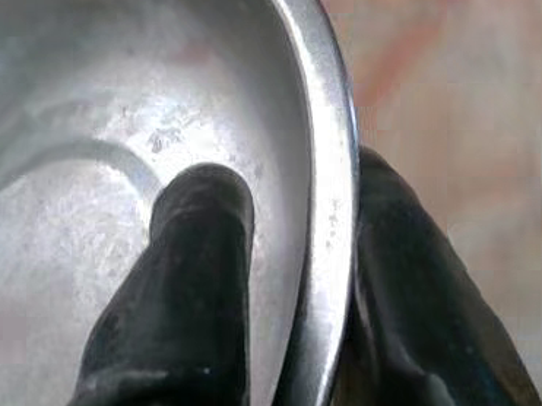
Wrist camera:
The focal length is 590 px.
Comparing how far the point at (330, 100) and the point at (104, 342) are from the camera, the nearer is the point at (104, 342).
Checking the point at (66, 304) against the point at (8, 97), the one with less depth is the point at (66, 304).
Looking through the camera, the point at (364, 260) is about 0.07 m away.
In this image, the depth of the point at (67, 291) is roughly 0.13 m.
